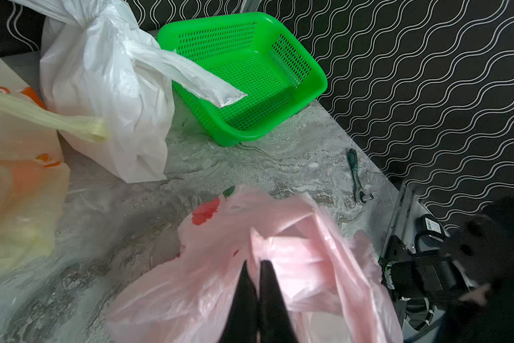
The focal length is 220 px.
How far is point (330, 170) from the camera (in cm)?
57.6
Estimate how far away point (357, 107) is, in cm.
69.4
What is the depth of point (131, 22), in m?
0.309
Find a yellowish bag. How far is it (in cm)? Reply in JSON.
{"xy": [9, 171], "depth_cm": 22.7}
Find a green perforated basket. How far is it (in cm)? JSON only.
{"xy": [245, 47], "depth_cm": 63.0}
